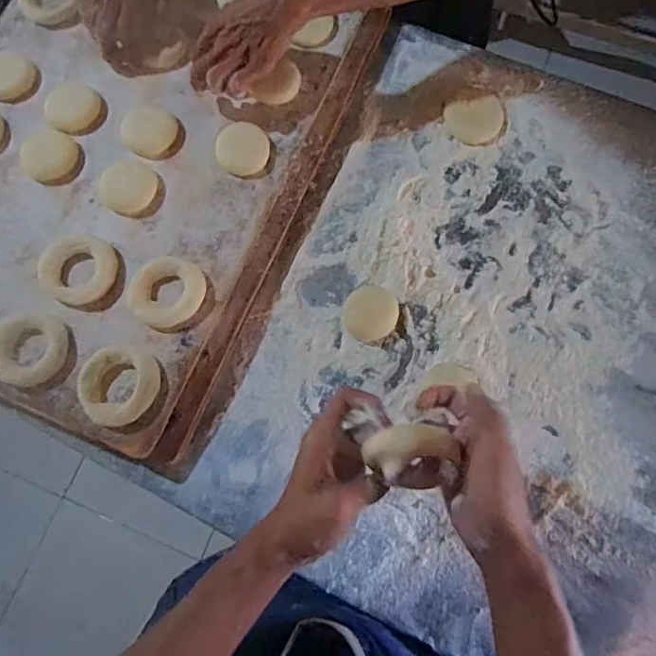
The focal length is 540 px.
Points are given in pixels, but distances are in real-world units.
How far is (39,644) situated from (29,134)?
1448mm

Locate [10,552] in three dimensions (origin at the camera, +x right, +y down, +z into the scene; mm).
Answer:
(-837, 587, 1499)

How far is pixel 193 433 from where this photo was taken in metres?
0.56

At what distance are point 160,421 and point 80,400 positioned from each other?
78 millimetres

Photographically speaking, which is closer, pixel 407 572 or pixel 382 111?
pixel 407 572

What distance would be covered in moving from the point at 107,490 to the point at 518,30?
1813 millimetres

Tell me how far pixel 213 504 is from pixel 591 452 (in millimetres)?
377

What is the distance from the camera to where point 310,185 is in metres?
0.61

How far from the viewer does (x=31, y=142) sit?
593mm

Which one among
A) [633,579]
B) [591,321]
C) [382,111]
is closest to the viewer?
[633,579]

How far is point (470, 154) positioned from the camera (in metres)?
0.62

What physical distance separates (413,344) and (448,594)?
0.24 m

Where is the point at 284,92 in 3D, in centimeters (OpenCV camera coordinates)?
(-4.9, -26.8, 59.8)

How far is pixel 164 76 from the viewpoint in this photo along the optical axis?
0.62 m

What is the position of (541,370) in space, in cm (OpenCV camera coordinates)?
(22.1, 4.2, 56.3)

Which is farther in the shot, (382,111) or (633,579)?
(382,111)

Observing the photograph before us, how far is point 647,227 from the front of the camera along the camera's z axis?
59.0 centimetres

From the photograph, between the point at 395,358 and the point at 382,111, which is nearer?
the point at 395,358

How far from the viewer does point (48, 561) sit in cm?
149.4

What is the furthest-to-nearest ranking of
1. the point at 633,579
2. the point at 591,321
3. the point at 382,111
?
1. the point at 382,111
2. the point at 591,321
3. the point at 633,579

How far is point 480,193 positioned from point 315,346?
0.26 m

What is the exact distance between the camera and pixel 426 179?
615 mm

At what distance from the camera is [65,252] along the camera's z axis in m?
0.57
